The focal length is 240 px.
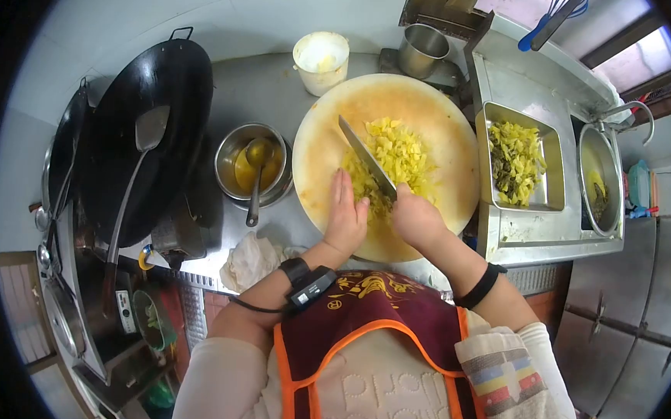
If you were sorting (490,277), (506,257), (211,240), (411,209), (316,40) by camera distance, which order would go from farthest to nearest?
1. (211,240)
2. (316,40)
3. (506,257)
4. (411,209)
5. (490,277)

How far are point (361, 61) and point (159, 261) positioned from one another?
2.553 feet

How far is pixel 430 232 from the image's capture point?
0.996 feet

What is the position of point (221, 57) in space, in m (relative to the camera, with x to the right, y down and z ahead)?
(-0.333, -0.428, 0.510)

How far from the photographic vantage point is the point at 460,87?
1.633 feet

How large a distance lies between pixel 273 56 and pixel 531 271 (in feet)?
5.921

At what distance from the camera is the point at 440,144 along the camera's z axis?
43.6 centimetres

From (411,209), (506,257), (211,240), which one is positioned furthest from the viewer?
(211,240)

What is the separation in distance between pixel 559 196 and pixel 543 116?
22.1cm

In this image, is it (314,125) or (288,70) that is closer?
(314,125)

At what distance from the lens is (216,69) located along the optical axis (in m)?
0.515

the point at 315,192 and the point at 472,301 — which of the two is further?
the point at 315,192

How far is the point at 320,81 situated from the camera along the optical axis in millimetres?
443

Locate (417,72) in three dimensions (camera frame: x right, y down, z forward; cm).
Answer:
(18.4, -32.0, 45.6)

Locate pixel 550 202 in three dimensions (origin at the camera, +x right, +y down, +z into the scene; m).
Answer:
(0.483, -0.018, 0.370)

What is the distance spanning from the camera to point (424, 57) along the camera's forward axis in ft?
1.342

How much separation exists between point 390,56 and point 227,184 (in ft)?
1.581

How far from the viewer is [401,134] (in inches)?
16.41

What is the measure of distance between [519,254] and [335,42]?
0.600 metres

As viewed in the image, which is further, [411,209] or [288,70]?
[288,70]

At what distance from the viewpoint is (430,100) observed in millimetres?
428

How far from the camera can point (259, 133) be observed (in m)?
0.495

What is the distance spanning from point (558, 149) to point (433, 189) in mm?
343
